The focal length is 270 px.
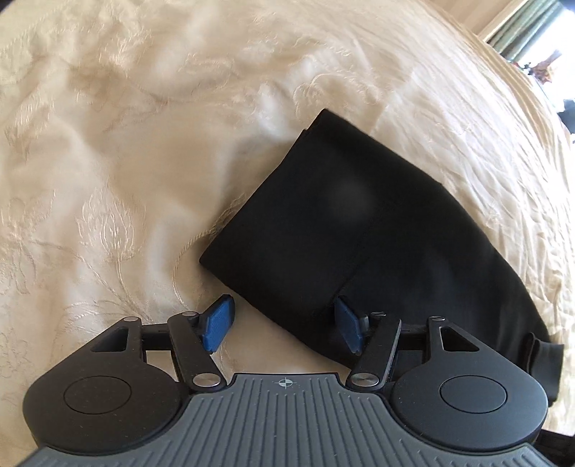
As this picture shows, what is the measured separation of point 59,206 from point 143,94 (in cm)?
11.7

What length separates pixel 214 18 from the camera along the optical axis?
229 mm

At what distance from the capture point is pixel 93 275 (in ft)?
0.423

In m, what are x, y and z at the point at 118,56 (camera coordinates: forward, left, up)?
(0.173, 0.160, 0.175)

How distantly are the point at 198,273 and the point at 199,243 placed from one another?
19 mm

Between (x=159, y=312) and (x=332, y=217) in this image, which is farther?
(x=332, y=217)

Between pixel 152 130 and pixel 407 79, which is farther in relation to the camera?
pixel 407 79

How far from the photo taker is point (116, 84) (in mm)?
171

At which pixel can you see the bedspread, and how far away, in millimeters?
(125,143), 167 millimeters

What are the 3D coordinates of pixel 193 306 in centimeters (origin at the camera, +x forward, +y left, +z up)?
(14.7, 5.4, -3.9)

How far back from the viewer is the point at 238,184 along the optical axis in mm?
180

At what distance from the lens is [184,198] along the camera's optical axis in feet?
0.557

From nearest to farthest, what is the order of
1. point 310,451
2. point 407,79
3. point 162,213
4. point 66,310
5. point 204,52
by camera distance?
point 310,451, point 66,310, point 162,213, point 204,52, point 407,79

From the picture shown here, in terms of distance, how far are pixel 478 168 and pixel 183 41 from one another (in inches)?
14.25

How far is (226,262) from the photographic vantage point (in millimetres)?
152

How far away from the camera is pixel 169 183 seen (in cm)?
17.0

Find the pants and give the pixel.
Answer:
[341, 223]

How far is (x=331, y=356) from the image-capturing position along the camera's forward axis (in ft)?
0.486

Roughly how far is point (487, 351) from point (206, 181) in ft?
0.599
